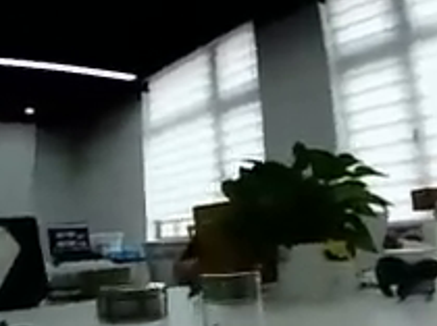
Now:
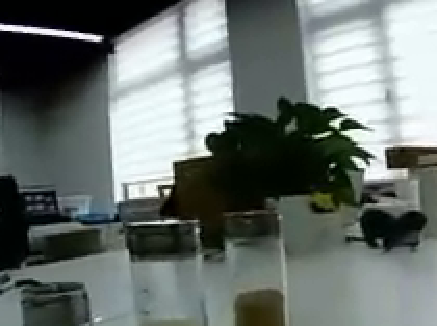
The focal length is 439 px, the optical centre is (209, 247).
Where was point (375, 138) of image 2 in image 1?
[398, 180]
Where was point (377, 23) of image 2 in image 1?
[404, 61]
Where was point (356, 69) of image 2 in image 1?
[384, 108]
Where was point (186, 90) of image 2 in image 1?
[217, 130]
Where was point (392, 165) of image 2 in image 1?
[418, 206]
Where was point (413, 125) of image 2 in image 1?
out of view
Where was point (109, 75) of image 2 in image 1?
[143, 114]
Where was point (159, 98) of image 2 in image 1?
[190, 138]
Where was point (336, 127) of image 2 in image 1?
[352, 173]
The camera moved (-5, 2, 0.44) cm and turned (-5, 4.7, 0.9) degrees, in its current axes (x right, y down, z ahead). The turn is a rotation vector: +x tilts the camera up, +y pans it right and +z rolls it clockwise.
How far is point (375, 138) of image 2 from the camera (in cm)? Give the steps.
Same point in image 1: (398, 180)
Lens distortion: too large to triangulate
Estimated depth ≈ 246.6 cm
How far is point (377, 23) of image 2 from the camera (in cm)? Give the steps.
Same point in image 1: (404, 61)
Lens distortion: too large to triangulate
Estimated depth ≈ 231.9 cm
